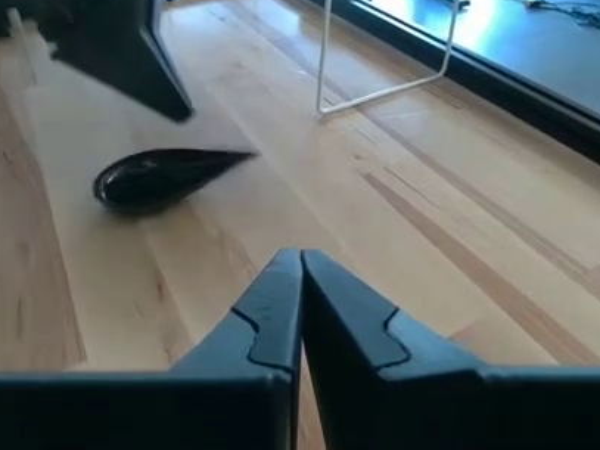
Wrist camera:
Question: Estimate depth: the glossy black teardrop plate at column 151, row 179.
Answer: It's roughly 27.6 cm from the lens.

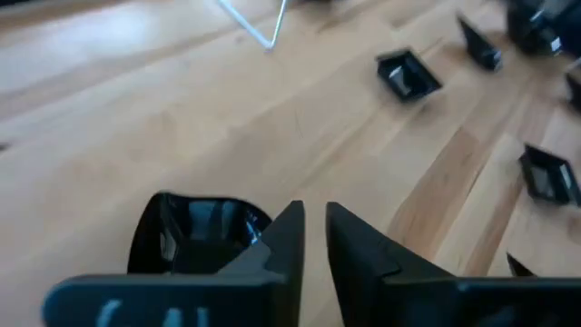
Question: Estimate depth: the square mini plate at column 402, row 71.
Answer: It's roughly 32.7 cm from the lens.

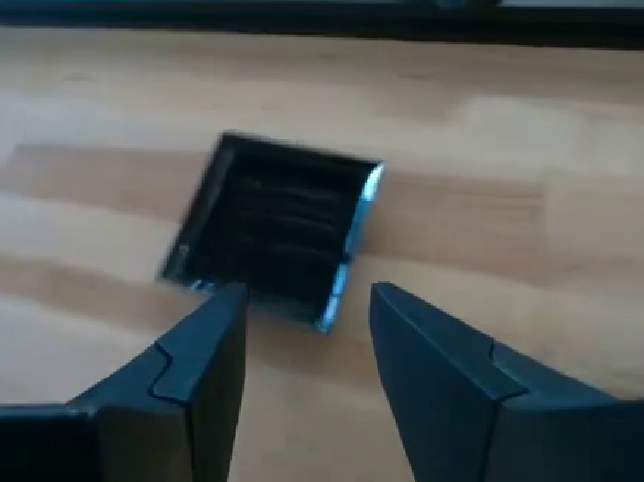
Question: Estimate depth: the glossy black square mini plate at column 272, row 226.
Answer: It's roughly 17.6 cm from the lens.

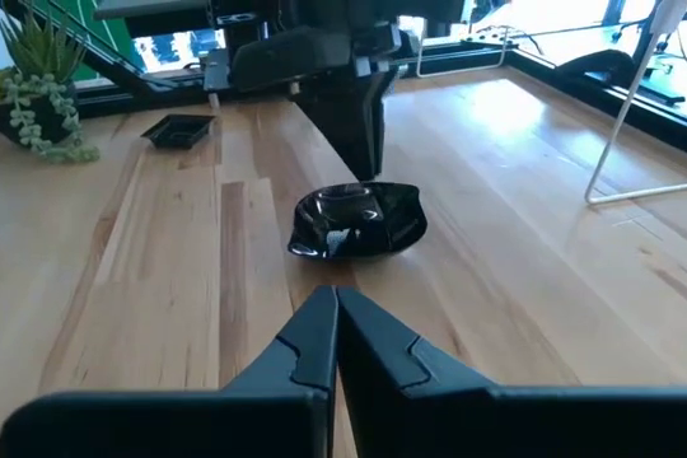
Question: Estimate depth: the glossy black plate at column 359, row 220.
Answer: It's roughly 26.9 cm from the lens.

